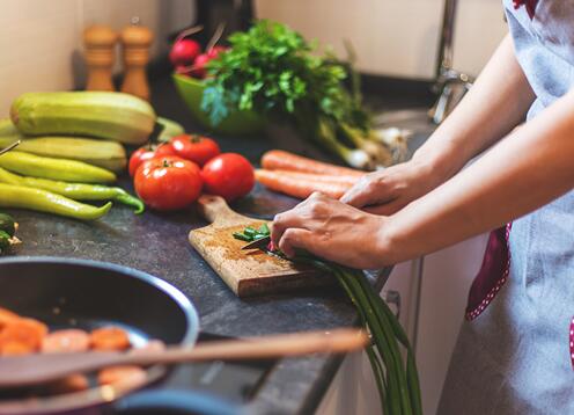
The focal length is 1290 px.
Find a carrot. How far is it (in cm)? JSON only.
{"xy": [303, 165], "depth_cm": 197.0}
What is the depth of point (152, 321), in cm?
145.4
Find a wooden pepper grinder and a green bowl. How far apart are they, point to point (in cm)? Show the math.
Wooden pepper grinder: pixel (135, 58), depth ≈ 220.2 cm
Green bowl: pixel (228, 123), depth ≈ 214.2 cm
Gap across the image ≈ 19.8 cm
Depth gap = 220.2 - 214.2 = 6.0 cm
Distance = √(gap across the image² + depth gap²) = √(19.8² + 6.0²) = 20.7 cm
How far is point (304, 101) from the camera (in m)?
2.055
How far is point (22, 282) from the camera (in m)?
1.475
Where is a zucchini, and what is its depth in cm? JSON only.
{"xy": [85, 115], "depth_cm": 190.5}
